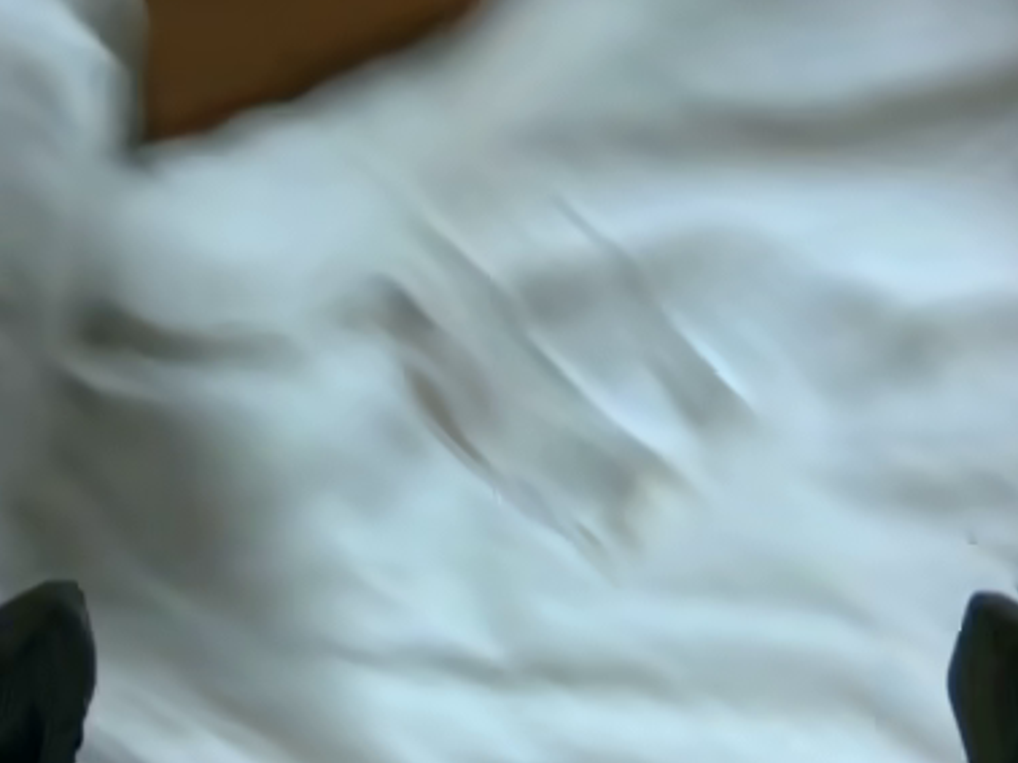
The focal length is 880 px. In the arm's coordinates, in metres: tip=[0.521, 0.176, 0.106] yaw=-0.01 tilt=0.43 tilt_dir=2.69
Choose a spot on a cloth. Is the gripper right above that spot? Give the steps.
Cloth: pixel (774, 303)
Spot straight below the gripper: (713, 384)
Offset right in the picture ≈ 0.012 m
Offset up in the picture ≈ 0.019 m
Picture right, in the arm's axes = (cos(yaw), sin(yaw)) = (cos(-0.01), sin(-0.01)) = (1.000, -0.010)
Picture up, in the arm's axes = (-sin(yaw), cos(yaw)) = (0.010, 1.000)
Move = offset right * picture right + offset up * picture up = 0.012 * (1.000, -0.010) + 0.019 * (0.010, 1.000) = (0.012, 0.019) m
Target = tip + move = (0.521, 0.176) + (0.012, 0.019) = (0.533, 0.195) m
Length of the move = sqrt(0.012^2 + 0.019^2) = 0.022 m
Lined up (within 0.02 m)? 0.022 >= 0.02, so no
